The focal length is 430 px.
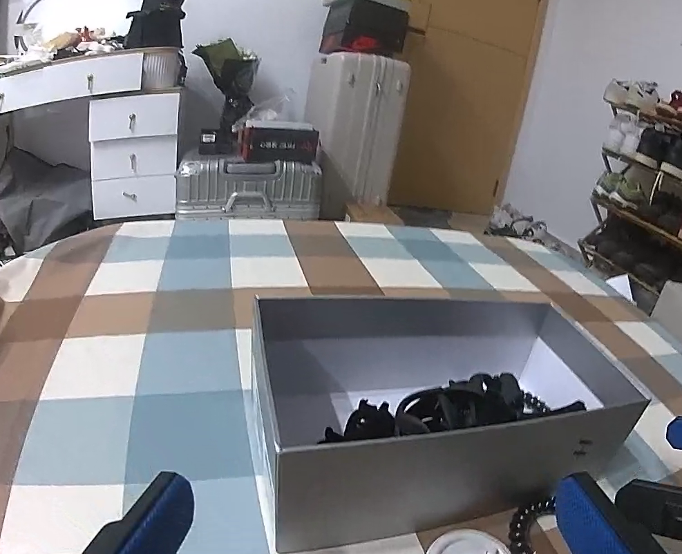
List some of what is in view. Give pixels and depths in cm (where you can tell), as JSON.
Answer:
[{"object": "white desk", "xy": [97, 114], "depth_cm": 125.9}, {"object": "black bead bracelet", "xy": [536, 542]}, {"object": "grey open box", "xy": [429, 487], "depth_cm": 14.2}, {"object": "checked cloth", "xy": [111, 383], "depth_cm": 22.0}]

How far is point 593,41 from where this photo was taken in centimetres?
162.8

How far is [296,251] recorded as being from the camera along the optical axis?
0.428 meters

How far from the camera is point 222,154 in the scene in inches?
54.14

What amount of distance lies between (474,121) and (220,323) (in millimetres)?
2208

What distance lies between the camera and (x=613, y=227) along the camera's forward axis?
1524 millimetres

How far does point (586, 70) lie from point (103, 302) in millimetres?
2261

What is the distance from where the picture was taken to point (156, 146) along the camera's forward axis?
4.594 feet

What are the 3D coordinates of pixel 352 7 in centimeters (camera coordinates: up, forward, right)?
(105.3, 140.3, 1.9)

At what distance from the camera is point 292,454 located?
117 mm

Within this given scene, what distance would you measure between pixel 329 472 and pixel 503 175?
2.505 m

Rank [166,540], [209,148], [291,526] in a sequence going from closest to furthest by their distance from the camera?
[166,540]
[291,526]
[209,148]

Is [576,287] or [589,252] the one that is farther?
[589,252]

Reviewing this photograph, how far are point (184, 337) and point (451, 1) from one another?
2.227 metres

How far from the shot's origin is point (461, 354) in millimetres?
245

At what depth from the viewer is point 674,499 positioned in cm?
9.3

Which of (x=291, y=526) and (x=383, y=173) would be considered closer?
(x=291, y=526)

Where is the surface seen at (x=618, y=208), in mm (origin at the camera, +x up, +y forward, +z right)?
(311, 1376, 1045)
